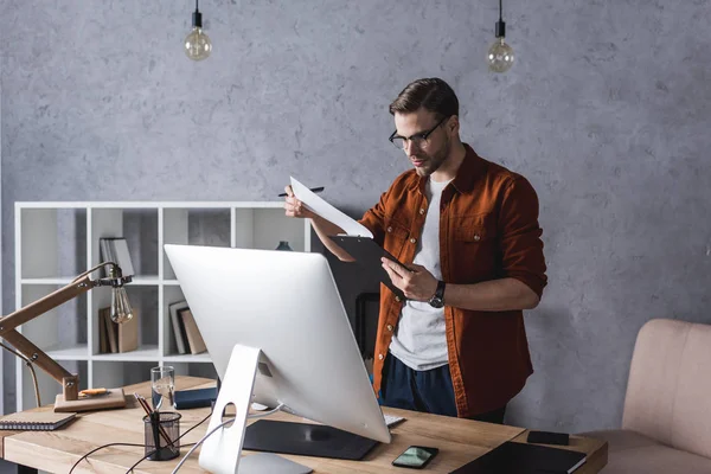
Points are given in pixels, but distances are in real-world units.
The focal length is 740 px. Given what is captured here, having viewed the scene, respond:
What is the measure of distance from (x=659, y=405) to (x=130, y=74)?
2.97m

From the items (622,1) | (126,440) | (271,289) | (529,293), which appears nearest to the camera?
(271,289)

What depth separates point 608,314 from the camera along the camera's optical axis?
3281 mm

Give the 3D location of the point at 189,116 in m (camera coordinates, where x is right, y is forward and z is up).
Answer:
(-0.86, 3.83, 0.62)

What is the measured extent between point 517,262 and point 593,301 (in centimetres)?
137

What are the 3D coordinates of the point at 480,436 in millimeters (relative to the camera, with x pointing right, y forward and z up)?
(286, 1696, -457)

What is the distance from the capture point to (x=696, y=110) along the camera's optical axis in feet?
10.2

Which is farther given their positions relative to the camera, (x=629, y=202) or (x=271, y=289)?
(x=629, y=202)

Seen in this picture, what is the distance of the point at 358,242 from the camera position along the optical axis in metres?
1.82

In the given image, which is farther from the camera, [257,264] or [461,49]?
[461,49]

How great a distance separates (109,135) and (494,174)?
2463 mm

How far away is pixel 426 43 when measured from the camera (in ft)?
11.5

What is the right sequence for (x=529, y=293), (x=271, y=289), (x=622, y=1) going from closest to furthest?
(x=271, y=289) < (x=529, y=293) < (x=622, y=1)

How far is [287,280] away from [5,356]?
3.27 meters

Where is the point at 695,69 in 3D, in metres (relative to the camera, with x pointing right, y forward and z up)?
(1.42, 3.11, 0.70)

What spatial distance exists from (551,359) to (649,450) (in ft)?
2.40

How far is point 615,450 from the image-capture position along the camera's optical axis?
2.68m

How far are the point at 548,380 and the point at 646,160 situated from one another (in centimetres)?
107

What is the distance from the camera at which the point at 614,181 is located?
3244mm

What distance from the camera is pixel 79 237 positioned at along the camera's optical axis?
13.0ft

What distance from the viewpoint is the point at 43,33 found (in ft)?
13.0

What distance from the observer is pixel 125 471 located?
4.88 ft
